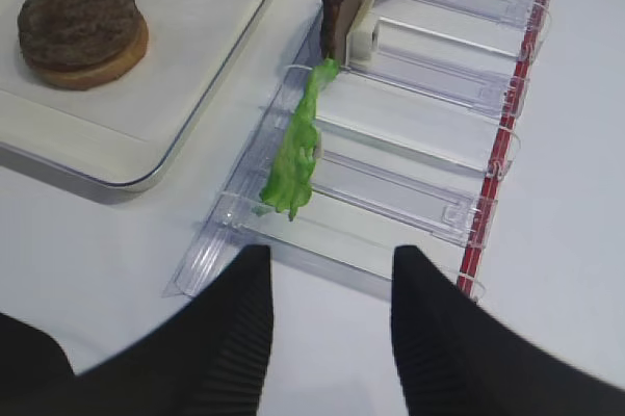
- Along the approach vector, what's the offset from the TCP to the red strip at [500, 150]? Measure in centimeters. Roughly is fine.
= 26
- If you want to line up with the red strip at [500, 150], is it a left or a right move?
= right
